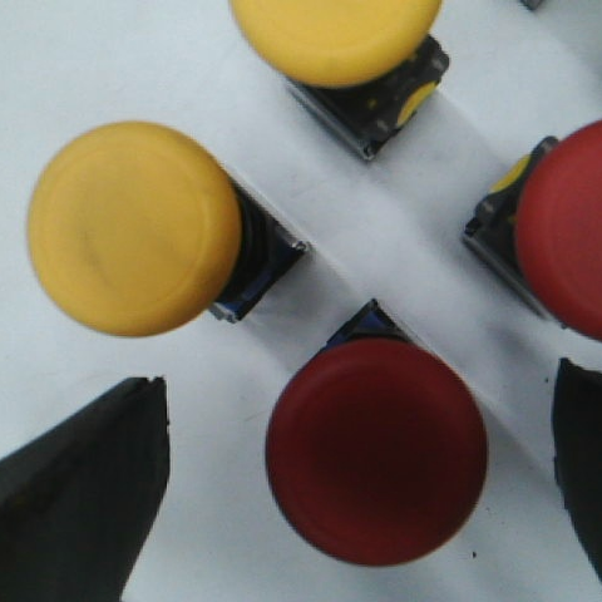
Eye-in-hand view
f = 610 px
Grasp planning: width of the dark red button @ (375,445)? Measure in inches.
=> 1.5 inches
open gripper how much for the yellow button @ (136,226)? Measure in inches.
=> 1.5 inches
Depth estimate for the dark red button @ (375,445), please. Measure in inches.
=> 4.1 inches
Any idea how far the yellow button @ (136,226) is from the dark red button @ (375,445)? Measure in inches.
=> 2.2 inches
